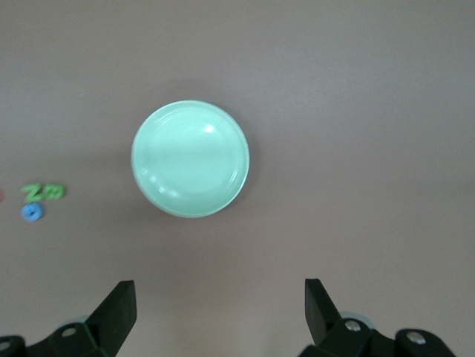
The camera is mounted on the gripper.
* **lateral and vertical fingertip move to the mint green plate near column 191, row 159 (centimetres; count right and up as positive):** (-7.1, +5.5)
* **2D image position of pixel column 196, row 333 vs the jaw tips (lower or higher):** lower
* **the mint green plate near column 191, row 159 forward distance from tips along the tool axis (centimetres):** 35.7
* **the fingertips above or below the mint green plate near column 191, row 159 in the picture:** below
